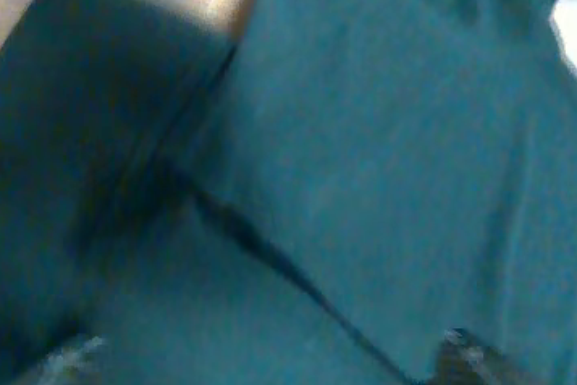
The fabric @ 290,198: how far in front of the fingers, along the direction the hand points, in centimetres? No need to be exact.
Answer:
Approximately 14 cm.
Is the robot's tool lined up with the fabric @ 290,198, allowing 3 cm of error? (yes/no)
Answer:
No.
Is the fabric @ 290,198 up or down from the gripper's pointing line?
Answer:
Down.
